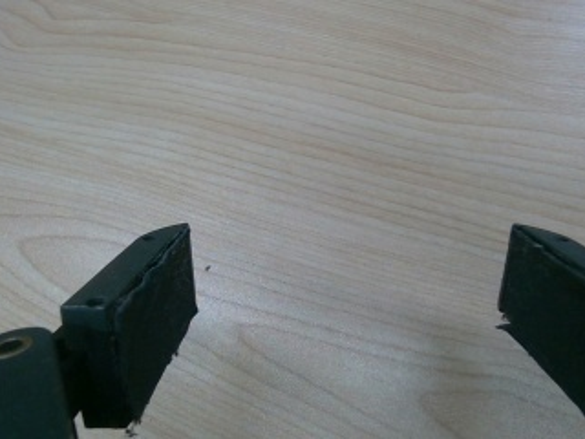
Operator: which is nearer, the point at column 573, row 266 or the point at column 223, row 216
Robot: the point at column 573, row 266
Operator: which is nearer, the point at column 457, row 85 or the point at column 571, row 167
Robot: the point at column 571, row 167
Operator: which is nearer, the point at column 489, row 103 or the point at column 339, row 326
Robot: the point at column 339, row 326
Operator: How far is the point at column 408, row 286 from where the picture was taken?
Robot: 129 millimeters
